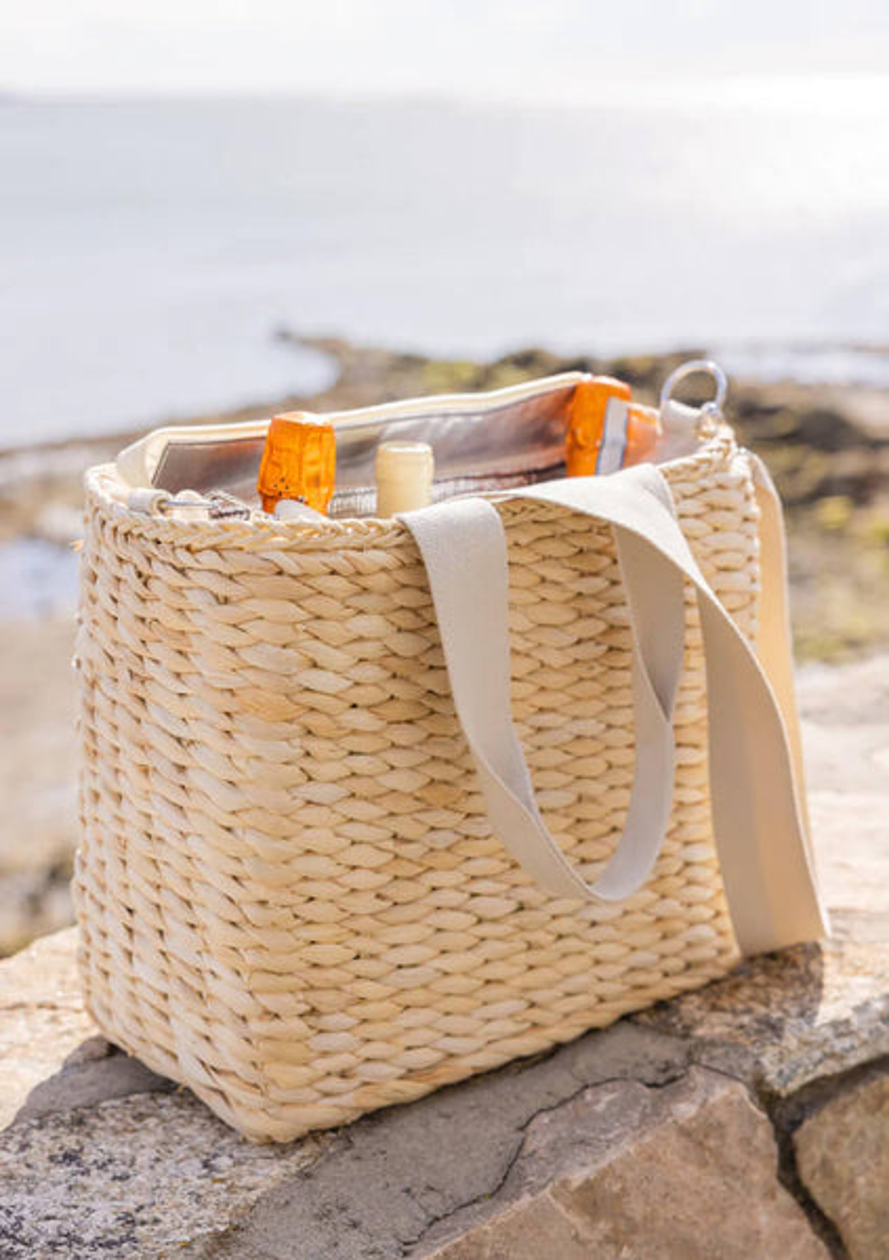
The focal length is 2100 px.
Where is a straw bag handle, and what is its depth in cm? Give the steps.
Location: (654, 691)
Edges: (469, 498), (805, 939)
Size in the image = sqrt((805 - 469)^2 + (939 - 498)^2) = 554 px
Actual size ≈ 28.8 cm
Depth = focal length * actual size / size in the image = 2100 * 28.8 / 554 = 109.2 cm
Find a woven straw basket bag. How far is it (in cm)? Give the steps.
Location: (429, 759)
Edges: (83, 929), (782, 576)
Size in the image = sqrt((782 - 83)^2 + (929 - 576)^2) = 783 px
Actual size ≈ 40.1 cm
Depth = focal length * actual size / size in the image = 2100 * 40.1 / 783 = 107.5 cm
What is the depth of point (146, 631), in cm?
103.7
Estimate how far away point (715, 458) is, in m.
1.13
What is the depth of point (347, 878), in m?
1.04
